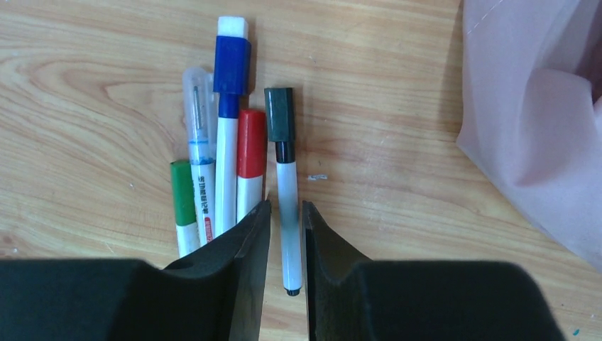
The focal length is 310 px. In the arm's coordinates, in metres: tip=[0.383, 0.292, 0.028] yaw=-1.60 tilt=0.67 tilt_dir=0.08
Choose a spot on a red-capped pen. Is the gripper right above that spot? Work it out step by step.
Red-capped pen: pixel (251, 152)
Going straight down, the gripper lands at: (285, 208)
Error right in the picture ≈ -0.014 m
Error up in the picture ≈ 0.029 m
Picture right, in the arm's axes = (cos(yaw), sin(yaw)) = (cos(-1.60), sin(-1.60)) = (-0.029, -1.000)
Picture up, in the arm's axes = (-sin(yaw), cos(yaw)) = (1.000, -0.029)
Move = error right × picture right + error up × picture up = -0.014 × (-0.029, -1.000) + 0.029 × (1.000, -0.029) = (0.029, 0.013) m
Target = tip + move = (0.383, 0.292) + (0.029, 0.013) = (0.412, 0.305) m
Distance to move = √(0.029² + 0.013²) = 0.032 m
Lined up (within 0.02 m)? 0.032 ≥ 0.02, so no
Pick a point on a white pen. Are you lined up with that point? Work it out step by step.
White pen: pixel (279, 95)
Going straight down, the gripper lands at: (285, 208)
Error right in the picture ≈ -0.002 m
Error up in the picture ≈ 0.053 m
Picture right, in the arm's axes = (cos(yaw), sin(yaw)) = (cos(-1.60), sin(-1.60)) = (-0.029, -1.000)
Picture up, in the arm's axes = (-sin(yaw), cos(yaw)) = (1.000, -0.029)
Move = error right × picture right + error up × picture up = -0.002 × (-0.029, -1.000) + 0.053 × (1.000, -0.029) = (0.053, 0.000) m
Target = tip + move = (0.383, 0.292) + (0.053, 0.000) = (0.436, 0.292) m
Distance to move = √(0.053² + 0.000²) = 0.053 m
Lined up (within 0.02 m)? 0.053 ≥ 0.02, so no
